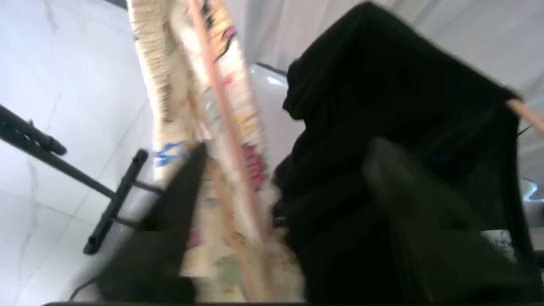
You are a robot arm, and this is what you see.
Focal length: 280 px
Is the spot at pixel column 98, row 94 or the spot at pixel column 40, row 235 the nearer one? the spot at pixel column 40, row 235
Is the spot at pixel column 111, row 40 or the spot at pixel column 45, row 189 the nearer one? the spot at pixel column 45, row 189
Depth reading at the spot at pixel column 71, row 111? about 1101 mm
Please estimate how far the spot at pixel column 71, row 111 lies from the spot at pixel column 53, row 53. about 294 mm
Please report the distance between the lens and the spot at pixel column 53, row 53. about 1161 mm
